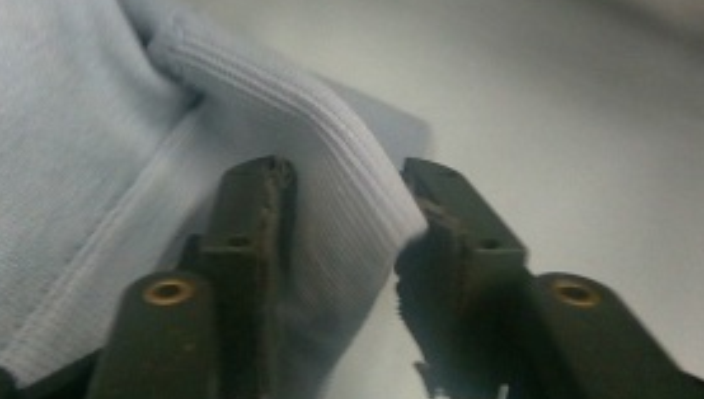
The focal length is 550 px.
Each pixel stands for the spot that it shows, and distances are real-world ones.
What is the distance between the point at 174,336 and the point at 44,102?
76 millimetres

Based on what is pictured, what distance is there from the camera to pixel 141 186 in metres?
0.11

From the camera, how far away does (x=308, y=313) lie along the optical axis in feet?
0.37

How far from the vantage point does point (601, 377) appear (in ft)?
0.20

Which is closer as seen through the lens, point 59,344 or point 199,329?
point 199,329

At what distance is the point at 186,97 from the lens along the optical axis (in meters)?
0.13

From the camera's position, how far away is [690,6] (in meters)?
0.20

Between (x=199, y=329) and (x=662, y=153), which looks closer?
(x=199, y=329)

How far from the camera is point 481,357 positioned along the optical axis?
0.08m

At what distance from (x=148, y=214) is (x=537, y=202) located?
106 mm

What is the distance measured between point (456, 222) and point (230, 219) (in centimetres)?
3.4

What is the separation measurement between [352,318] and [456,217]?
0.03 meters

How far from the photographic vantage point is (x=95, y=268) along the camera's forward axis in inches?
3.99

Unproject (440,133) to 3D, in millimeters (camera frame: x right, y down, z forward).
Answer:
(25, -19, 162)

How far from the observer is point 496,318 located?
0.08m

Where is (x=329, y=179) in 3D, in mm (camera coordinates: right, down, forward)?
(-4, -4, 98)

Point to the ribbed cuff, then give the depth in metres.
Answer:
(346,176), 0.095 metres
